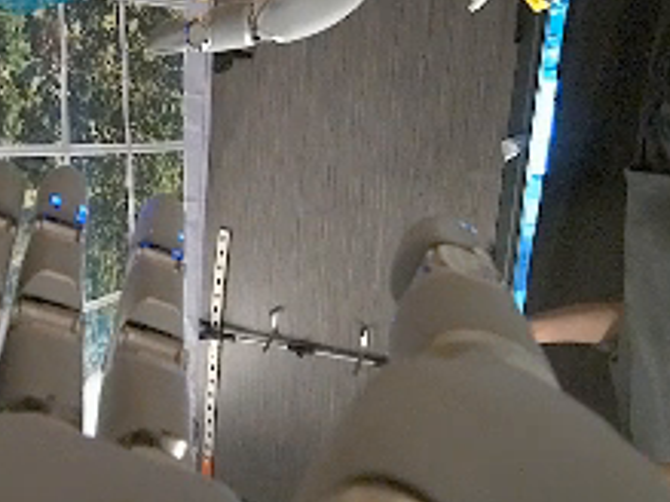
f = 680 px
The scene depth at pixel column 518, row 38 is 1.91 metres.
Comparing pixel column 206, row 74 with pixel column 120, row 209, the nearer to the camera is pixel column 120, row 209.
Measured in 3D, the distance from pixel column 368, row 169 to pixel column 322, row 338 is 0.51 metres.
